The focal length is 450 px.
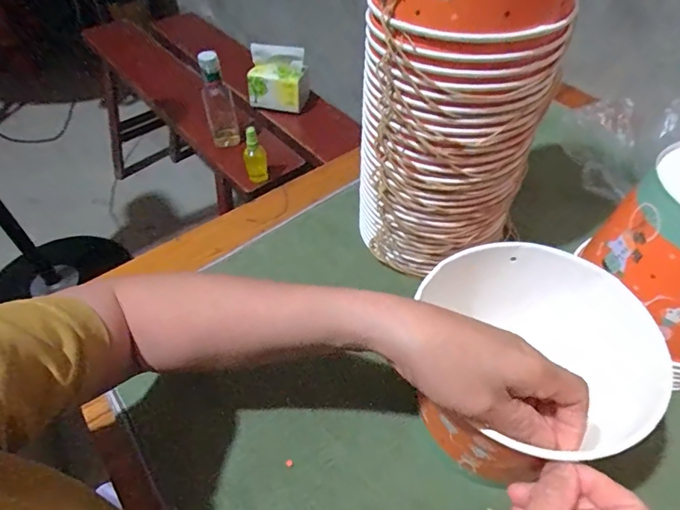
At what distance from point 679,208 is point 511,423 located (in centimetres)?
22.2

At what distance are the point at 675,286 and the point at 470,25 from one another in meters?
0.258

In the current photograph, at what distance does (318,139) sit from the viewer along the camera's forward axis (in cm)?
121.5

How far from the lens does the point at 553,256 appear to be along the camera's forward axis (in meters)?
0.358

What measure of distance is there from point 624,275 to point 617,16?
506mm

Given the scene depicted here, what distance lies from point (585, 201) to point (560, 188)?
0.035m

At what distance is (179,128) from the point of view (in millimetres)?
1048

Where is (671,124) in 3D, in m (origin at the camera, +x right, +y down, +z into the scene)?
(0.397, -0.157, 0.540)

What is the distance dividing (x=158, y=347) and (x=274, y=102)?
0.923 meters

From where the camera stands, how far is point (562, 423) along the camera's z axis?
0.272 metres

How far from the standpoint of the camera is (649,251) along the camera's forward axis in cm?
36.4

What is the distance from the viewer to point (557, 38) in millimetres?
335

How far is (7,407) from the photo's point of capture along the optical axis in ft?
0.763

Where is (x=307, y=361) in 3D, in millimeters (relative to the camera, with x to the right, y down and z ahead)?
(-32, 106, 448)

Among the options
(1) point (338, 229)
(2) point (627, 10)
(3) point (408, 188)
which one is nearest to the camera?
(3) point (408, 188)

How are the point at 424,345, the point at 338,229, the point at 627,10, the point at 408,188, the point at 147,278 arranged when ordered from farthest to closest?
the point at 627,10 > the point at 338,229 > the point at 408,188 > the point at 147,278 > the point at 424,345

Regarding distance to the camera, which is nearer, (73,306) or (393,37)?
(73,306)

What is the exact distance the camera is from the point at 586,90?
29.76 inches

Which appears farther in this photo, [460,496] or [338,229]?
[338,229]

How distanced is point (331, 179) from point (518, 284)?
326 mm

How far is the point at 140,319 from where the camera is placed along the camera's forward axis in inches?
12.00

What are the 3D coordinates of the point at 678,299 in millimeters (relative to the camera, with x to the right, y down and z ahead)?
(269, 35, 358)

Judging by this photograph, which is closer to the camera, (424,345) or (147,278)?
(424,345)
